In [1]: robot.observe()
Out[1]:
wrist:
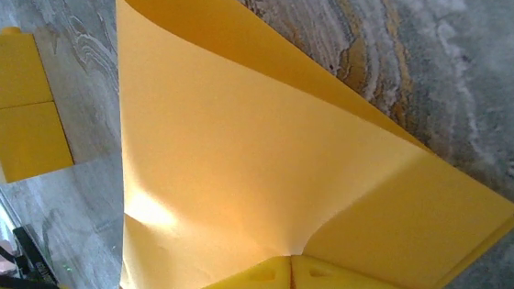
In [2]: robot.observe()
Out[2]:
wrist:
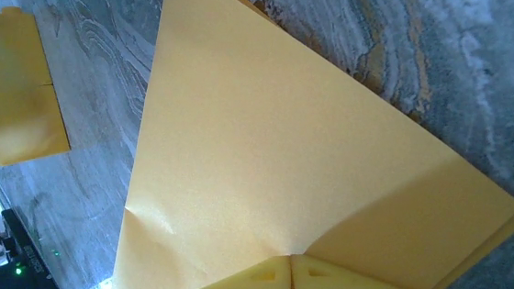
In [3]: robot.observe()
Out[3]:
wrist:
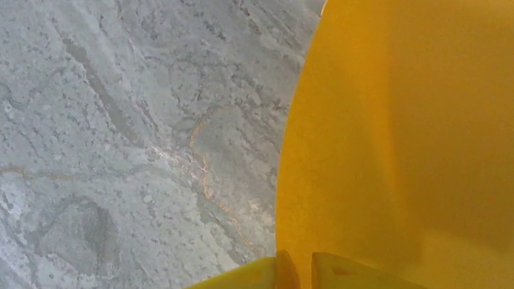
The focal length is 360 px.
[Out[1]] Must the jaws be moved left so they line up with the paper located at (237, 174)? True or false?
true
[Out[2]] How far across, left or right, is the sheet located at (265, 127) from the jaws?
0.8 cm left
